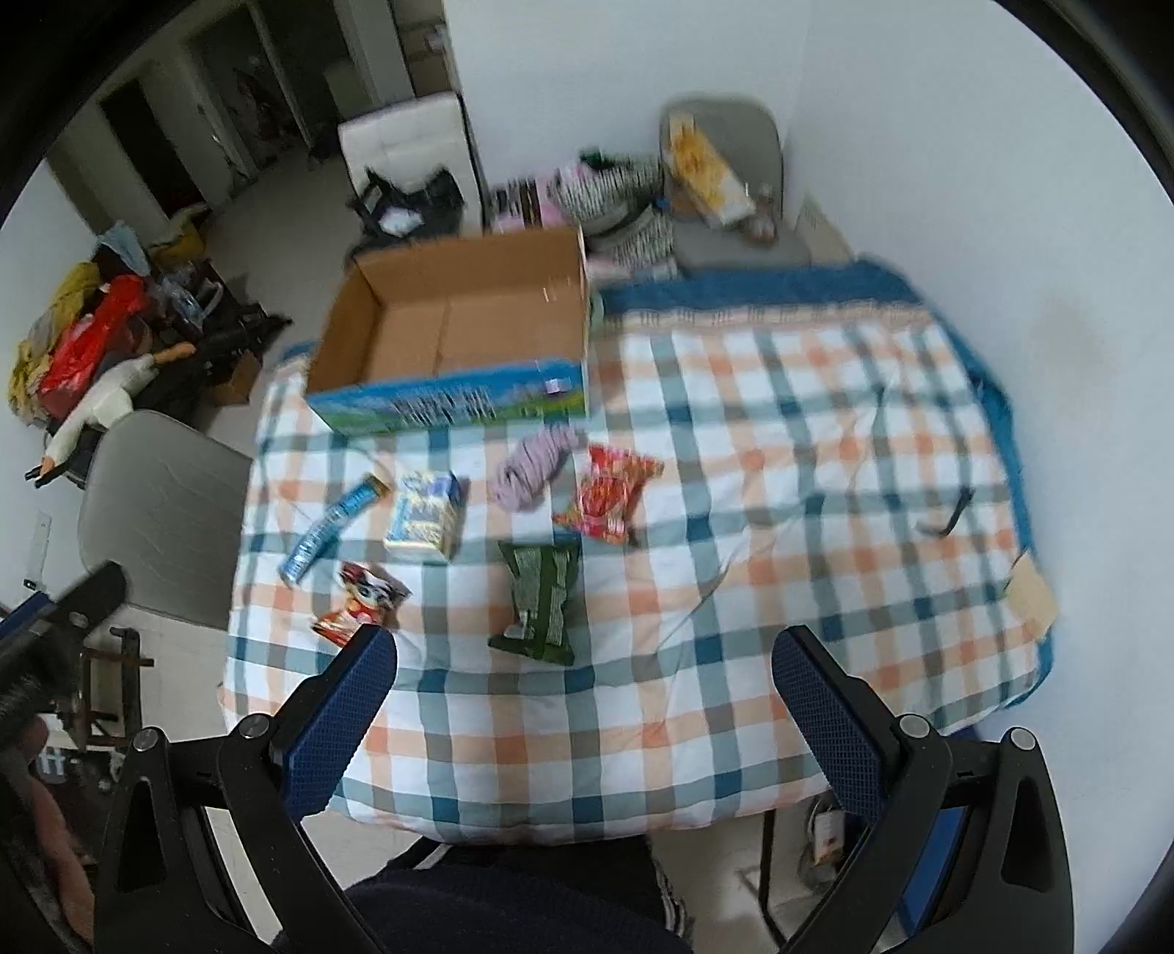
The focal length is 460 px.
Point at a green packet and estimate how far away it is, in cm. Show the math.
Position in the image: (541, 598)
Edges: (530, 658), (537, 542)
Apparent size = √((537 - 530)² + (658 - 542)²) = 116 px
Physical size ≈ 13.1 cm
Depth = focal length × physical size / apparent size = 460 × 13.1 / 116 = 51.9 cm
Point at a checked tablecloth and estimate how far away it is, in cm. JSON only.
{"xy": [734, 455], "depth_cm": 53.7}
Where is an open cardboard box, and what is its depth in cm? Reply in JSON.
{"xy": [456, 323], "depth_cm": 63.9}
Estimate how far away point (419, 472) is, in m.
0.563
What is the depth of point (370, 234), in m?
1.084
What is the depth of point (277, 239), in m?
1.954
